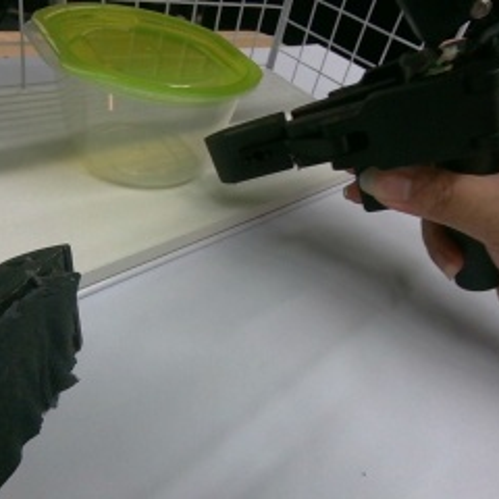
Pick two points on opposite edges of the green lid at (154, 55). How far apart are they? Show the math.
Actual size ~ 10.2 cm
Endpoints: (36, 26), (258, 82)
Apparent size = sqrt((258 - 36)**2 + (82 - 26)**2) = 229 px
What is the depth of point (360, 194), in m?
0.202
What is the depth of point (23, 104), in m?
0.265
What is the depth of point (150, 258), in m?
0.212
